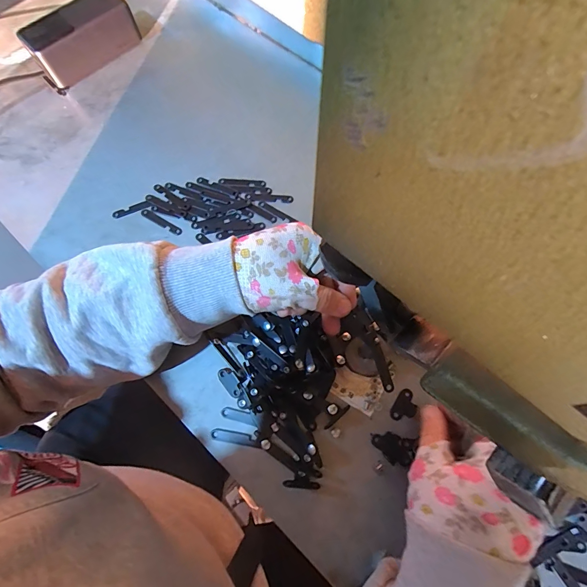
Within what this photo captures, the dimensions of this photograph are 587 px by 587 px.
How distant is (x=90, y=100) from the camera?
44.3 centimetres

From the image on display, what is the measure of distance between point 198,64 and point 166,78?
0.162 ft

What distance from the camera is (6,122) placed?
43.3cm

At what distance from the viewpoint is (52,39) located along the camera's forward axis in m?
0.411

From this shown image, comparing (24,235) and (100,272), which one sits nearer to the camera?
(100,272)

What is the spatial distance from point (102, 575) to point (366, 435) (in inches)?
8.17

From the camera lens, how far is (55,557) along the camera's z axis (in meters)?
0.215

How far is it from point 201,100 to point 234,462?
1.318 ft

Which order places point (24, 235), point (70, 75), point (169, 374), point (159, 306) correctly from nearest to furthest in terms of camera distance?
point (159, 306) < point (169, 374) < point (24, 235) < point (70, 75)

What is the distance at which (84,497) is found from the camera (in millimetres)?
252

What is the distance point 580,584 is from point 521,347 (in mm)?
321

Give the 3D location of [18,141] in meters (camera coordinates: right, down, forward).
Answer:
(-0.329, -0.181, 0.424)

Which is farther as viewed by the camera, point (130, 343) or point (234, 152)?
point (234, 152)

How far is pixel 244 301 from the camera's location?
0.263 meters

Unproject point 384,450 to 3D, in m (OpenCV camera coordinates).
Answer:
(0.077, 0.133, 0.300)

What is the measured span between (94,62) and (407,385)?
532 mm

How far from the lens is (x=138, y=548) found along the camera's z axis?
24.5cm

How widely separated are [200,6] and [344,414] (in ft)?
1.870

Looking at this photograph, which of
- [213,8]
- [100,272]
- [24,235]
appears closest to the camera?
[100,272]

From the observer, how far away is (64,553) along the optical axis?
0.725ft

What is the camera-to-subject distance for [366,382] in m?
0.319

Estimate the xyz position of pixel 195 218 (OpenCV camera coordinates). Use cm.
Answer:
(-10.4, -8.0, 37.8)

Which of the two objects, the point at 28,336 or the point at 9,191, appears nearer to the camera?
the point at 28,336
